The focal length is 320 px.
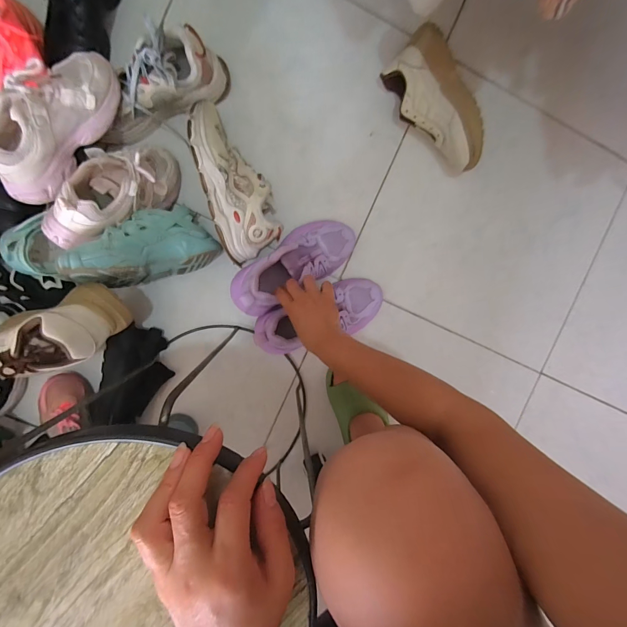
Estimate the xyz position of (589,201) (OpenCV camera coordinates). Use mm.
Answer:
(579, -236, 675)

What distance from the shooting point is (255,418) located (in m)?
0.649

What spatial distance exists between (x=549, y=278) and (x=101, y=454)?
81.4 cm

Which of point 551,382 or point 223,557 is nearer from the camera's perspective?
point 223,557

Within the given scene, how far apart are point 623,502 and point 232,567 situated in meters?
0.911

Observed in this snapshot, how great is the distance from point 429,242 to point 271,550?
599mm

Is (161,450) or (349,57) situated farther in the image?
(349,57)

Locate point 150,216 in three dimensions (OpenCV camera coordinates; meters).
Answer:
(-0.253, -0.150, 0.497)

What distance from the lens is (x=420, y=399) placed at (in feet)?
1.160

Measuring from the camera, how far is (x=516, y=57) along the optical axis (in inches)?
25.77

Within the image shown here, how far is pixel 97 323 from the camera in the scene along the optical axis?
1.494ft

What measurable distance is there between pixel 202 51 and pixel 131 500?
60.7 centimetres

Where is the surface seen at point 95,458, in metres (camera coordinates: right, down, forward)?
(-0.152, 0.100, 0.223)

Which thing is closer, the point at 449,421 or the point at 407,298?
the point at 449,421

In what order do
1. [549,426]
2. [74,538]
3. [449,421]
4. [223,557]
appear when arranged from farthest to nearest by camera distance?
1. [549,426]
2. [449,421]
3. [74,538]
4. [223,557]

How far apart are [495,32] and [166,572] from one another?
0.962 metres

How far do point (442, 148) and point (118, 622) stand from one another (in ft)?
2.438

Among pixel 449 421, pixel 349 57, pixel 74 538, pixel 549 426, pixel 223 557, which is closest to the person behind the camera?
pixel 223 557

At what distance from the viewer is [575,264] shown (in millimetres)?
687

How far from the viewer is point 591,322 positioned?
70.9 centimetres

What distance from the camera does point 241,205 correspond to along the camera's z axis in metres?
0.539

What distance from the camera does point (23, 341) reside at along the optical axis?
43.9 centimetres

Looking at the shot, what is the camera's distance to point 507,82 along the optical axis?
64.9 centimetres
